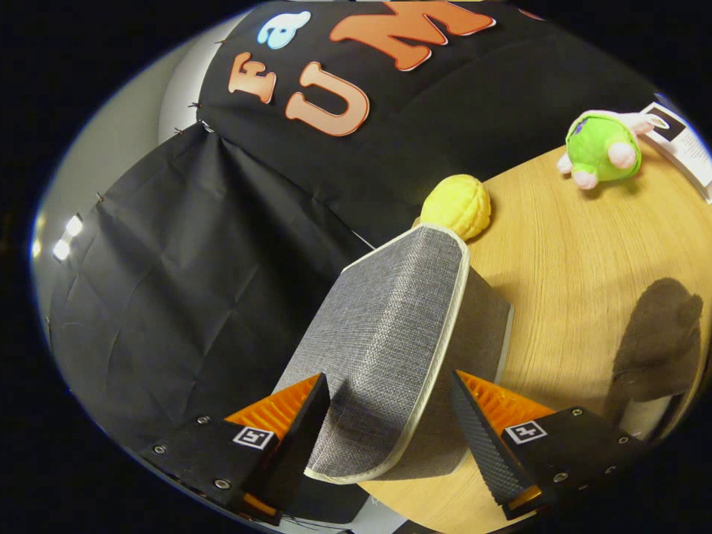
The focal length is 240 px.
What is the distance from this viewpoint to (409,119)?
0.564 meters

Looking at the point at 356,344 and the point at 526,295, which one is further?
the point at 526,295

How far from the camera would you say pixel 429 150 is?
0.626m

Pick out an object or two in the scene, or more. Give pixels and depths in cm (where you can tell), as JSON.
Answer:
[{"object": "white printed card", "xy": [689, 152]}, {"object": "green plush toy", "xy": [602, 147]}, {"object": "yellow plush ball", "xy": [457, 206], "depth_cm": 39.8}, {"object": "wooden table", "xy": [574, 245], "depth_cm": 22.8}, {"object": "grey fabric storage box", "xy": [489, 319], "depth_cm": 22.1}, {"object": "dark grey shoe", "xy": [656, 341]}]

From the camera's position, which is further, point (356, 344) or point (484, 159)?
point (484, 159)

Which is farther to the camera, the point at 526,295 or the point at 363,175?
the point at 363,175

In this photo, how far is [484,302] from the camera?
22.2 centimetres

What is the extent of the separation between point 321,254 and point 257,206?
38.8cm

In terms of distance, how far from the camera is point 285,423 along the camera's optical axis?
8.6 centimetres

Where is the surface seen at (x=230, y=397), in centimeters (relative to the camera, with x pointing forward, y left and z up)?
(68.7, 48.7, -53.3)

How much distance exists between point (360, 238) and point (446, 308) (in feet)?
3.067

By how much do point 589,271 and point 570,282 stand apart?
31mm

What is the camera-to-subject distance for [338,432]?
0.121 meters

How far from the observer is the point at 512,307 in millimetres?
263

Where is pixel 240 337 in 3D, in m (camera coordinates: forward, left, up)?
(0.787, 0.430, -0.283)

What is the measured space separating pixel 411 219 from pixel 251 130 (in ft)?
2.920

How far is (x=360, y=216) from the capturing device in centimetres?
102.8

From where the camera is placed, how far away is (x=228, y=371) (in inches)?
28.55
